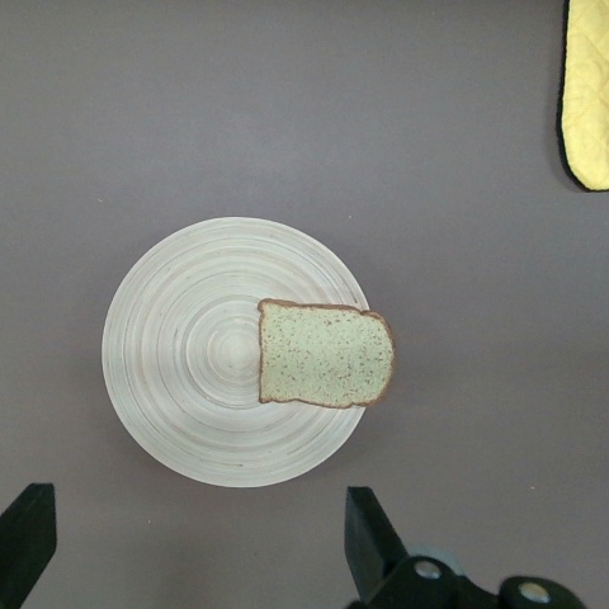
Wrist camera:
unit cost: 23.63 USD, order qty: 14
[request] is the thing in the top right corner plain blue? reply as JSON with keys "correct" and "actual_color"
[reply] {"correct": false, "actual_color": "yellow with a black edge"}
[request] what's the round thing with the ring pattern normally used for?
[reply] It's normally used for holding or serving food.
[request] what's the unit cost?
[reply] 23.63 USD
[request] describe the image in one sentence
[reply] A slice of bread sits partly over the edge of a round whitish plate on a grey surface, with dark gripper fingers at the bottom and a yellow, black-edged item at the top right.
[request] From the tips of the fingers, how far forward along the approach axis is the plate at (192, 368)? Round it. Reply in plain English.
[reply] That'd be 40 cm.
